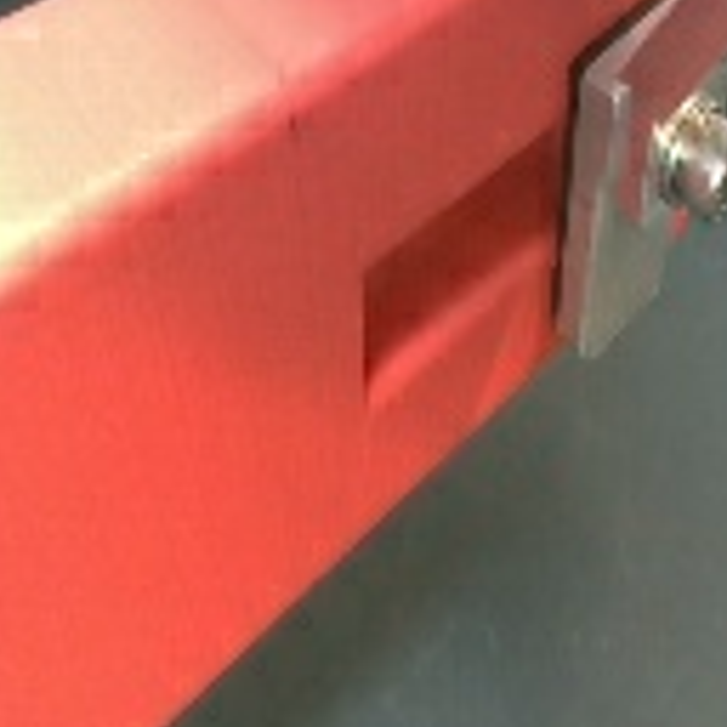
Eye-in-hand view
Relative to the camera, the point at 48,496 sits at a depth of 3.7 in.
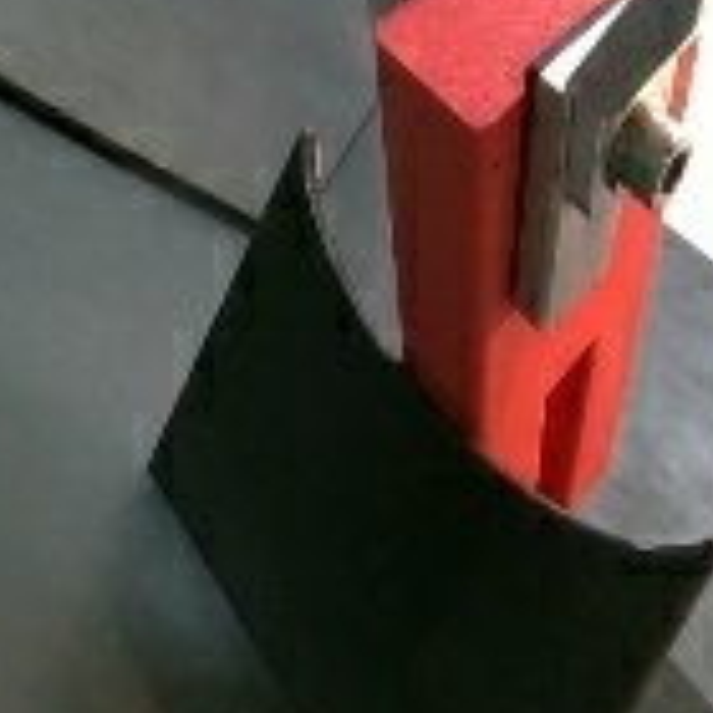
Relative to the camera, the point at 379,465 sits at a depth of 6.6 in.
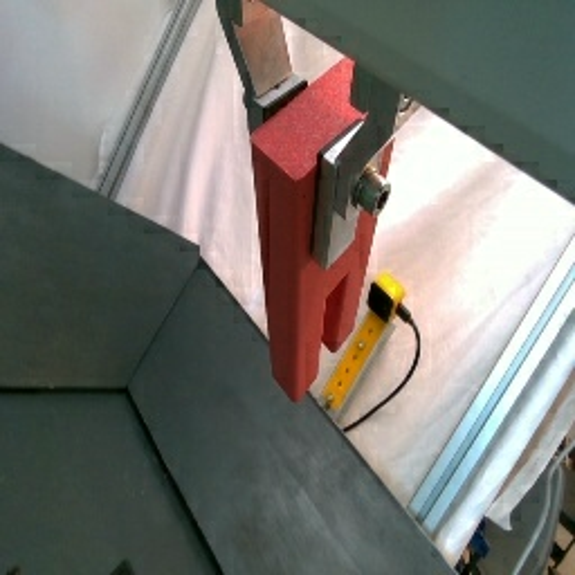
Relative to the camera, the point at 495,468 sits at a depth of 17.9 in.
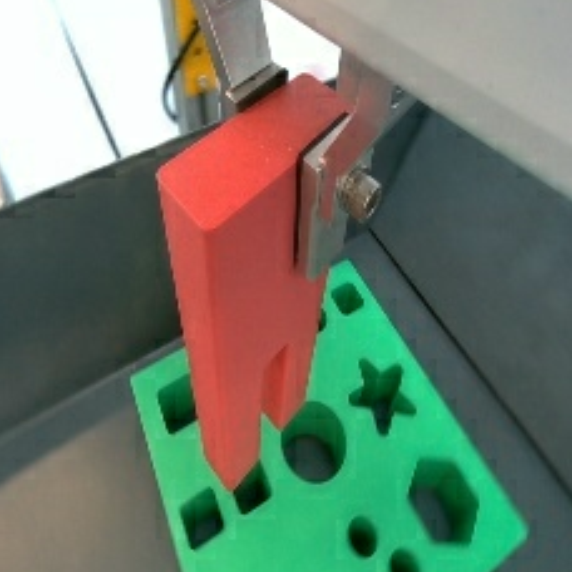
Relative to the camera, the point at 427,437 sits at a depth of 12.6 in.
